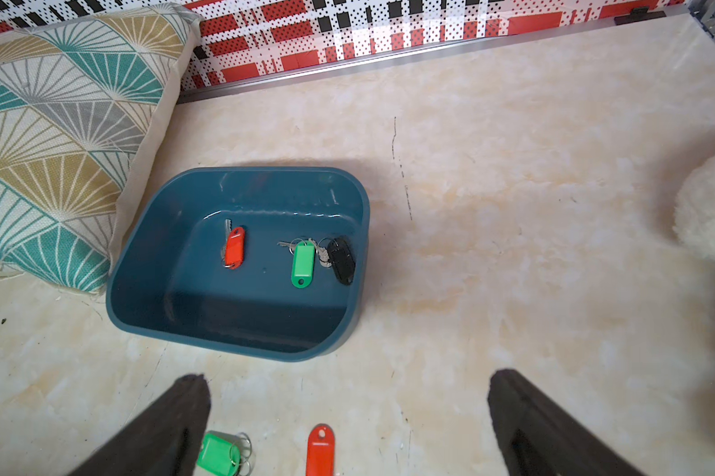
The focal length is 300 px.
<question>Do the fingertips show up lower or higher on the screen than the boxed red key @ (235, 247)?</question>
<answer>Lower</answer>
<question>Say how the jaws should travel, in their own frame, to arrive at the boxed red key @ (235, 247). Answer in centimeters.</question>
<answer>Left: 12.9cm; down: 9.0cm; forward: 23.6cm</answer>
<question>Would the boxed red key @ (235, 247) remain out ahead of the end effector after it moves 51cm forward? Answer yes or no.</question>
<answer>No</answer>
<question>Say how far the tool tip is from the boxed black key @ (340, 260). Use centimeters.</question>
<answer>21.9cm</answer>
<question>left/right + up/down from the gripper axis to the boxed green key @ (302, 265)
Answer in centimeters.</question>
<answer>Left: 4.8cm; down: 9.2cm</answer>
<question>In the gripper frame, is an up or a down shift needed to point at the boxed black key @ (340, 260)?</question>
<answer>Down</answer>
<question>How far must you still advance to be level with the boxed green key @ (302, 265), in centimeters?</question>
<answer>20.6cm</answer>
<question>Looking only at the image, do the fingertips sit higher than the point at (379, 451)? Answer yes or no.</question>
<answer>Yes</answer>
